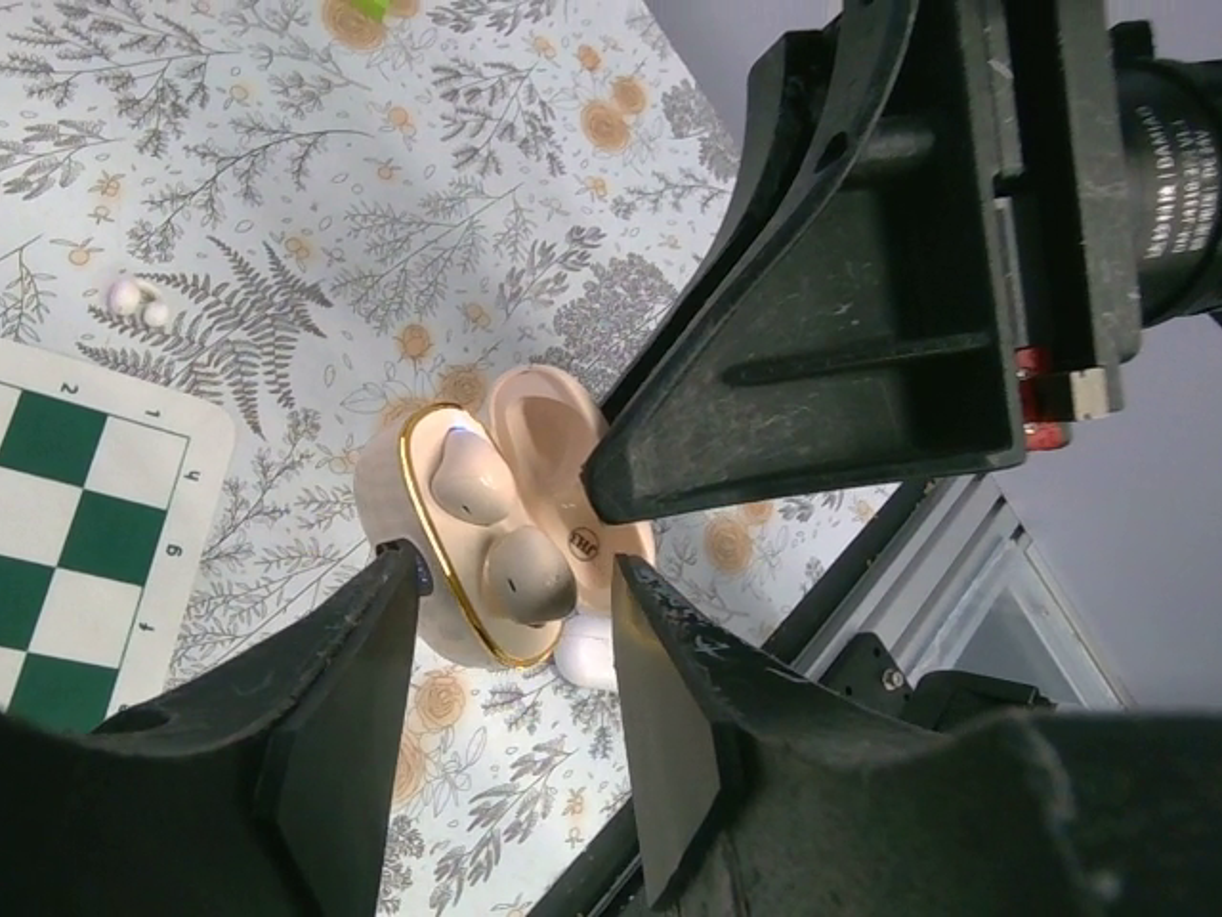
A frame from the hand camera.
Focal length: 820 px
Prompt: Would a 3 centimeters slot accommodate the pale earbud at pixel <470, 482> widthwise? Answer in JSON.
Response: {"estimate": true}

